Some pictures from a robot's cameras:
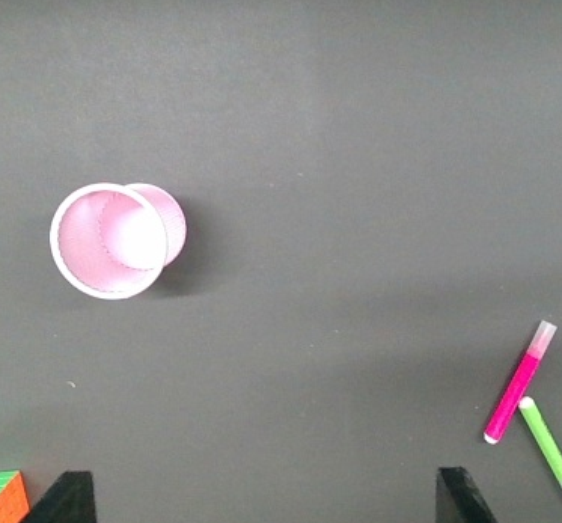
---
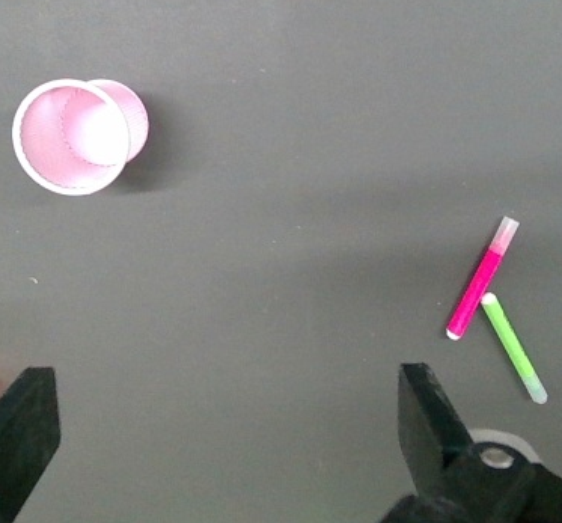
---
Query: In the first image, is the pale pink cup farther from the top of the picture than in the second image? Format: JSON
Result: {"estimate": "yes"}
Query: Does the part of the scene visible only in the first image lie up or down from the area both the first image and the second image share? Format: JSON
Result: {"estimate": "up"}
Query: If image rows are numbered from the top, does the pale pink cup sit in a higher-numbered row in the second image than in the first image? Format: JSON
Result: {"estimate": "no"}
